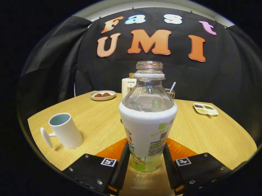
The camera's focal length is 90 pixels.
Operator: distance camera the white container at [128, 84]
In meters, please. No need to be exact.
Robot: Around 0.44 metres.
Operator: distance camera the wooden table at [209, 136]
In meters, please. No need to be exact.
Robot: Around 0.18 metres.
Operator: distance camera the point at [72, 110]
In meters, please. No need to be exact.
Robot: Around 0.39 metres.
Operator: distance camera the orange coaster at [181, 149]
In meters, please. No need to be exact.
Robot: Around 0.08 metres.
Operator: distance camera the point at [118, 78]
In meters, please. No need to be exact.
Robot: Around 0.76 metres.
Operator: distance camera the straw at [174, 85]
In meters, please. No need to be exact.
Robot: Around 0.50 metres.
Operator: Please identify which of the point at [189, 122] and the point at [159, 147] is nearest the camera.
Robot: Going with the point at [159, 147].
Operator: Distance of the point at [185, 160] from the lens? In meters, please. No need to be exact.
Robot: About 0.05 metres.
